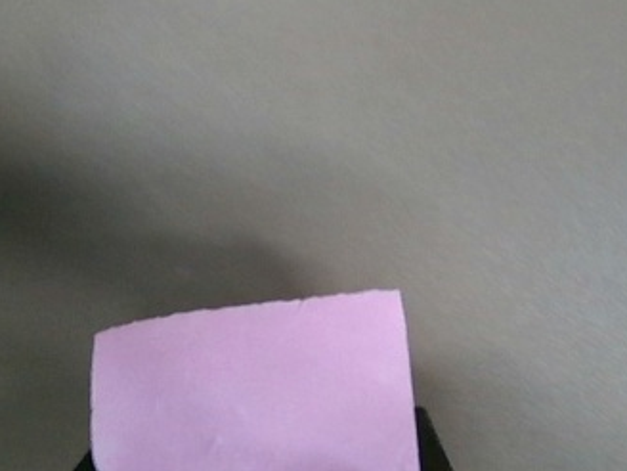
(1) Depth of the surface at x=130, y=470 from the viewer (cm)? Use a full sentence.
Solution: Seen from the camera, the surface at x=130, y=470 lies at a depth of 12.9 centimeters.
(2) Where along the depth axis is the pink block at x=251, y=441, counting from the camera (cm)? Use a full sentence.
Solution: The depth of the pink block at x=251, y=441 is 13.1 centimeters.
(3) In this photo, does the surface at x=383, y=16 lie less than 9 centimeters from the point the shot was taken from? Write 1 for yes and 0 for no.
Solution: 0
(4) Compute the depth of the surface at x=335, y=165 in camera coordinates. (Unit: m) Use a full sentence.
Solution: The distance between the lens and the surface at x=335, y=165 is 0.204 meters.
